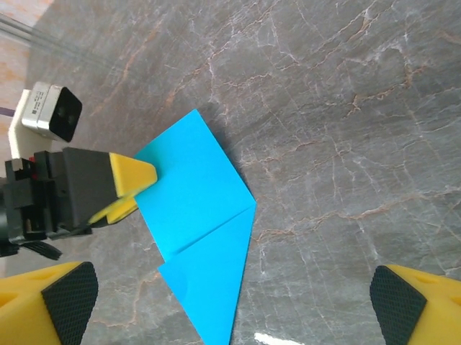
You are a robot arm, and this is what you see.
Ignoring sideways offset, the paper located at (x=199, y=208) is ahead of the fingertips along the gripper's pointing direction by 12.7 cm.
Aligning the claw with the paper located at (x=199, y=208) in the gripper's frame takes 2.9 cm left and 5.8 cm down.
